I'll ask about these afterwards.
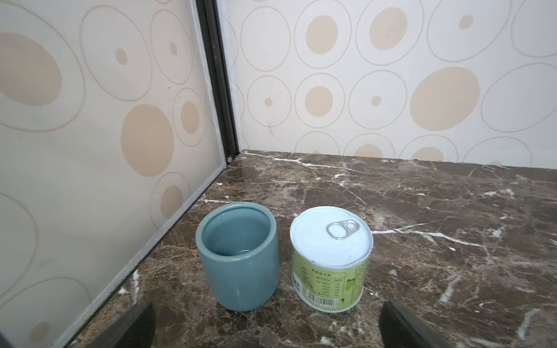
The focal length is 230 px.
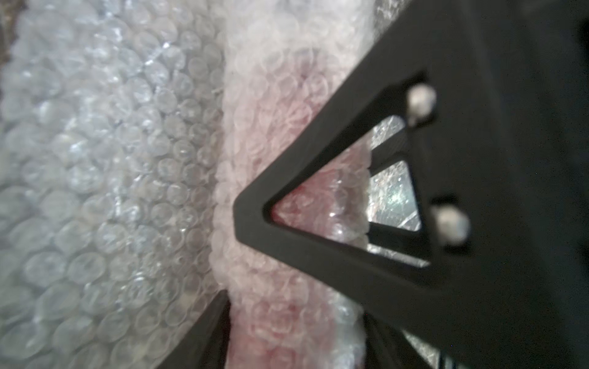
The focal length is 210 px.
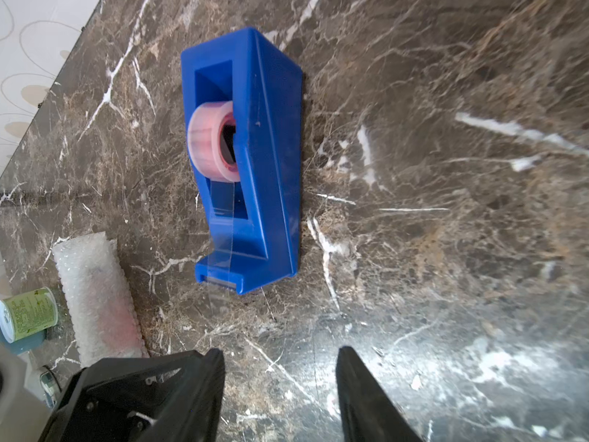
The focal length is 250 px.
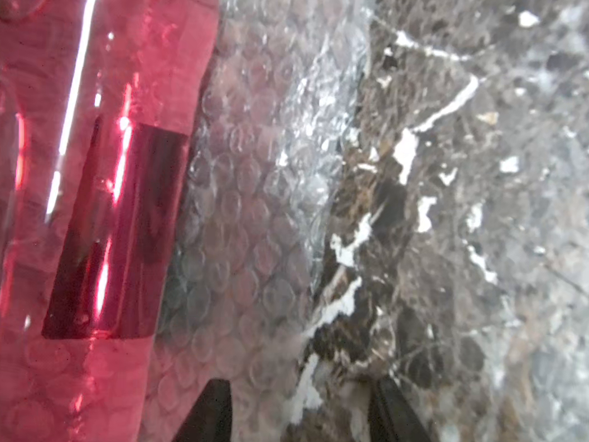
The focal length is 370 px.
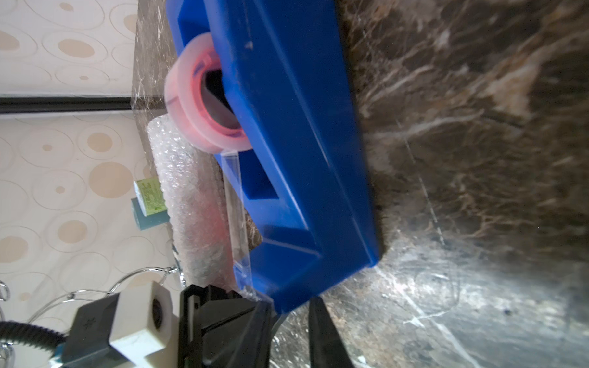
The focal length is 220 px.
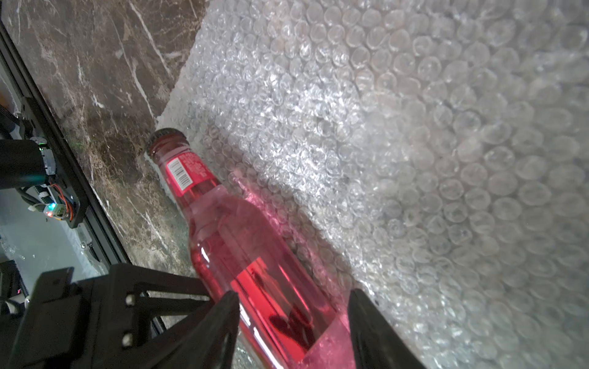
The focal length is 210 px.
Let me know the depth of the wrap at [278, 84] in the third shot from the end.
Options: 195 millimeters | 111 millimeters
111 millimeters
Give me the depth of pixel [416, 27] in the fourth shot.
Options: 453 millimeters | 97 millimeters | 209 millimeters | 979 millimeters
97 millimeters
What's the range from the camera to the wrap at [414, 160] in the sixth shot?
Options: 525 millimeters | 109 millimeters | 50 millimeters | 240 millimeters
109 millimeters
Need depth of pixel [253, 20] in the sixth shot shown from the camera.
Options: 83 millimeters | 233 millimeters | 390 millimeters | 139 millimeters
139 millimeters
